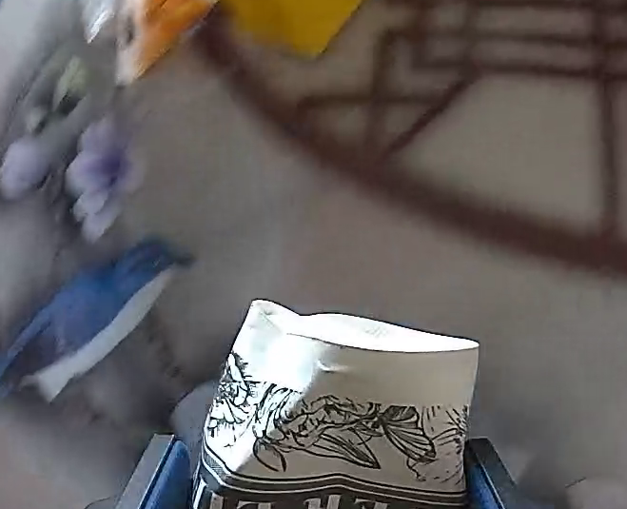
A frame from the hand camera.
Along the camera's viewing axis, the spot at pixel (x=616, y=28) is 6.7 inches out.
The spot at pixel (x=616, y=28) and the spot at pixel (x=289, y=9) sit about 4.3 inches from each other.
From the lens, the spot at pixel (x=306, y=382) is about 4.2 inches away.
